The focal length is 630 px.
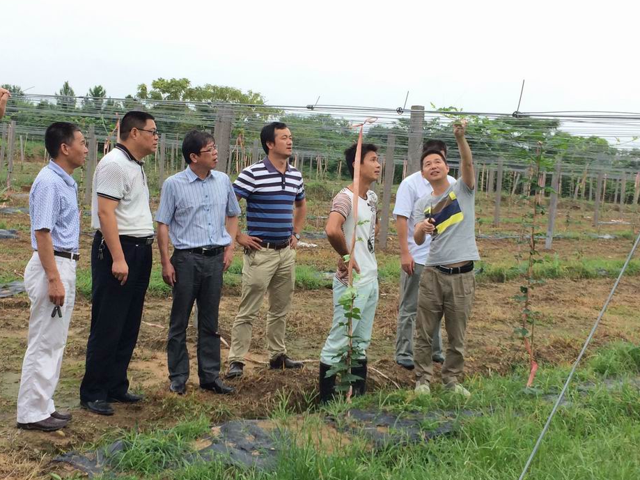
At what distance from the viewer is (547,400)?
4.24 metres

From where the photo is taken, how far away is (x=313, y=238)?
43.9 ft

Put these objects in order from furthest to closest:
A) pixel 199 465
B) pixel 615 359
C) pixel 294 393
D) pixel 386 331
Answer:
1. pixel 386 331
2. pixel 615 359
3. pixel 294 393
4. pixel 199 465

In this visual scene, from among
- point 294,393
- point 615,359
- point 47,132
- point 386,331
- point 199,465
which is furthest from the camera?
point 386,331

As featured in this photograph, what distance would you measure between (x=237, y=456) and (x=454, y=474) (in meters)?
1.04

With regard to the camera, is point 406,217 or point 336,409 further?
point 406,217

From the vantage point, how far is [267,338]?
499 cm

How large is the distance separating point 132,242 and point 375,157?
5.46ft

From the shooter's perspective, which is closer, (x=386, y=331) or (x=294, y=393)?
(x=294, y=393)

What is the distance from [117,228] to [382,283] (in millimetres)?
5359

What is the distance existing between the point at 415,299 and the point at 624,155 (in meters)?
5.84

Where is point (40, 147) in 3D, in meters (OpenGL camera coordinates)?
(-14.39, 4.77, -32.09)

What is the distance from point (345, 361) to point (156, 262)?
593 centimetres

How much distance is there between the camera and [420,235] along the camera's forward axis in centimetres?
422

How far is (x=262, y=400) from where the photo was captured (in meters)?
4.09

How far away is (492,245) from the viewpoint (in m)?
14.1

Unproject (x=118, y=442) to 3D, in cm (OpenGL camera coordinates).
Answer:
(-102, -102, -315)

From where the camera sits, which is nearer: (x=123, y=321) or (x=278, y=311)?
(x=123, y=321)

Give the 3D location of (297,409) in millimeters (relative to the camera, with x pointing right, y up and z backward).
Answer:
(-149, -1131, -4181)

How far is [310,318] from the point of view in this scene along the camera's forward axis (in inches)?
256

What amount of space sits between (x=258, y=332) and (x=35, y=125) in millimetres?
18442

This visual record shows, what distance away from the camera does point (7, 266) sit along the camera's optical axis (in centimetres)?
792

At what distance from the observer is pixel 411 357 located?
508 cm
